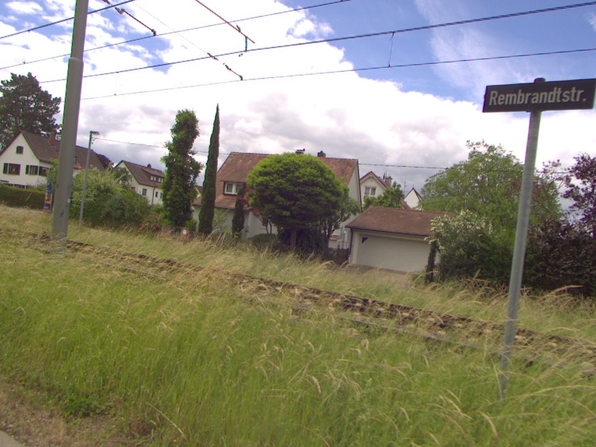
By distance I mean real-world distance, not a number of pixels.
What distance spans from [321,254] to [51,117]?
2804 inches

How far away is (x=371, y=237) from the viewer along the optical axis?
3044 centimetres

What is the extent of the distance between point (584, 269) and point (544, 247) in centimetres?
164

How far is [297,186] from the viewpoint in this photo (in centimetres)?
2361

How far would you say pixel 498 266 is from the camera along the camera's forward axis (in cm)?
1854

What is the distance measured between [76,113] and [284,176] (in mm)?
15252

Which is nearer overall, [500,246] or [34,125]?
[500,246]

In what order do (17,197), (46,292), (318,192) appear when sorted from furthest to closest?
1. (17,197)
2. (318,192)
3. (46,292)

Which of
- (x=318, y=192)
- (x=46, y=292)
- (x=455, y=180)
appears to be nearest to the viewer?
(x=46, y=292)

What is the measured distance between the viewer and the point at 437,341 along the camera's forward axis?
7.49 m

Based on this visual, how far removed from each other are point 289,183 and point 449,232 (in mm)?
8606

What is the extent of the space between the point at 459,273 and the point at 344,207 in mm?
9473

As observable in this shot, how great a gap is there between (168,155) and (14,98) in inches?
2593

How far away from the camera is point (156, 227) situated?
30.3 meters

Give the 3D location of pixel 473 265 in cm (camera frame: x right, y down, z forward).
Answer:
(775, 178, 1940)

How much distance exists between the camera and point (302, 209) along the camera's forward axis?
24.0m

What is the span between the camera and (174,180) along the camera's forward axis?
104 feet

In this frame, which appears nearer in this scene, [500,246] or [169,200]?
[500,246]

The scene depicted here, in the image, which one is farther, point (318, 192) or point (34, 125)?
point (34, 125)

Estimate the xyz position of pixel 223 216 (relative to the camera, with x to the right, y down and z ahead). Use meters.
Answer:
(-6.23, -0.57, 37.26)

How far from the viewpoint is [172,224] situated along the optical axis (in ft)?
101

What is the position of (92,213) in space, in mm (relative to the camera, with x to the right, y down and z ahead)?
(-15640, -744, 34445)

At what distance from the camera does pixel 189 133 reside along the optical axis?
31.4m
